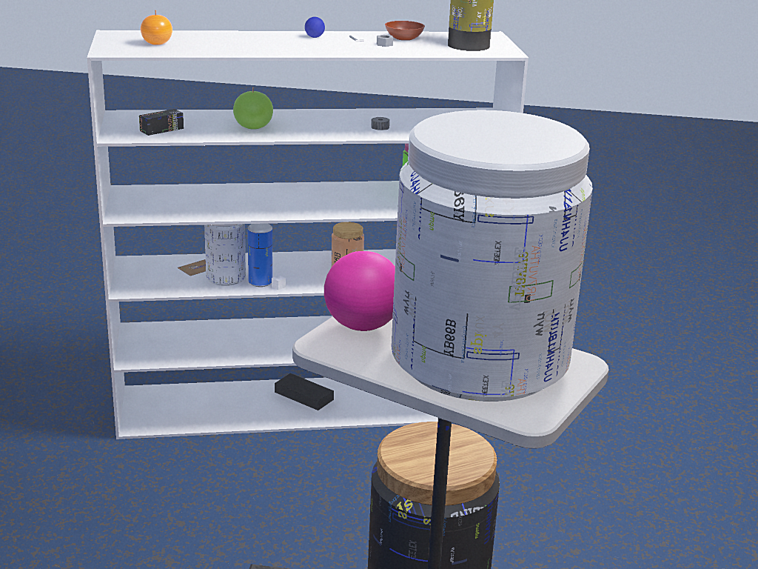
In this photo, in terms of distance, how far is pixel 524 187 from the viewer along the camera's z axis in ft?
1.509

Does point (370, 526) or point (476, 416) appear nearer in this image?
point (476, 416)

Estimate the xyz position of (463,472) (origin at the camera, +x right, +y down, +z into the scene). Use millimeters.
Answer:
(54, 119, 711)

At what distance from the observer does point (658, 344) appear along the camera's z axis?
3014 mm

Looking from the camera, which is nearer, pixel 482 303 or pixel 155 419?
pixel 482 303

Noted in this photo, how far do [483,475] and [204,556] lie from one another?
156.3 cm

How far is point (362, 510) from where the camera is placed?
2311mm

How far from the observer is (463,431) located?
2.473ft

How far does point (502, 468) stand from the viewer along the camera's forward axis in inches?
97.06

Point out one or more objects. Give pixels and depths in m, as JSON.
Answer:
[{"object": "jar", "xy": [489, 253], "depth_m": 0.468}]

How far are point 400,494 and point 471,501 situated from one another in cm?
4.6

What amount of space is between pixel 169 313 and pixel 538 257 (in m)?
2.678

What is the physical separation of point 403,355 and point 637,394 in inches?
92.75

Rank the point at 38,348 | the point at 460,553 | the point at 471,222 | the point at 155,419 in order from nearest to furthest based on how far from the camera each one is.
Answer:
the point at 471,222
the point at 460,553
the point at 155,419
the point at 38,348

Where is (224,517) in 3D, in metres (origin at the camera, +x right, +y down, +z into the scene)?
(-0.313, 0.472, 2.274)

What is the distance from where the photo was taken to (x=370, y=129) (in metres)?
2.359

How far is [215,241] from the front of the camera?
239.2 cm

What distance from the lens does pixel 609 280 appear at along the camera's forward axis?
132.54 inches
